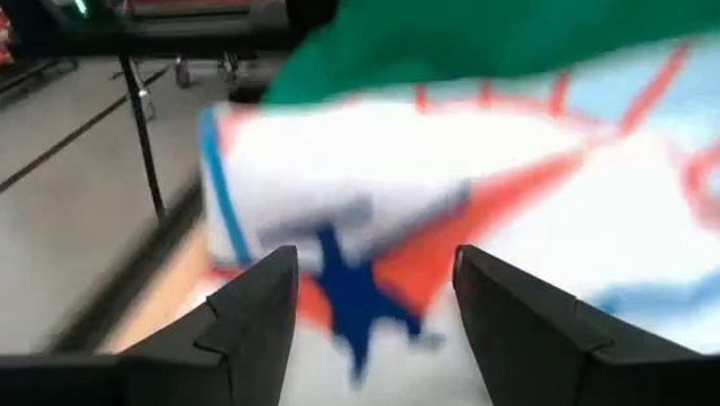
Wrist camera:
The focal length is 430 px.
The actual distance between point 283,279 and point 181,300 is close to 0.073 meters.
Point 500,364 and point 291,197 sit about 0.095 meters from each other.
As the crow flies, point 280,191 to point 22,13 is 0.321 meters.
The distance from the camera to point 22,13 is 0.317 meters.
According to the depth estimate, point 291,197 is 0.156 meters from the camera.
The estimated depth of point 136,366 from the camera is 0.035 meters.
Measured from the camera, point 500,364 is 0.084 meters away.
